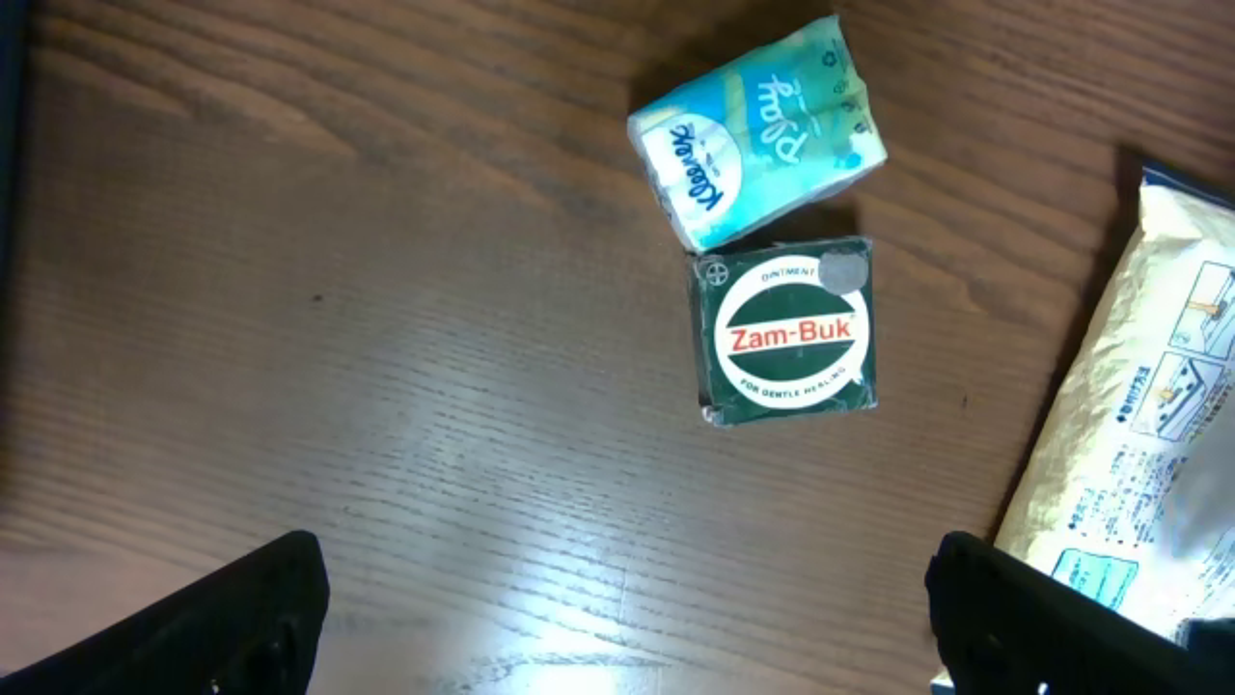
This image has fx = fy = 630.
- in camera coordinates (x right, y down, z forward), what is the position of the teal tissue pack? use cm.
= 4.3, -6.8, 20.2
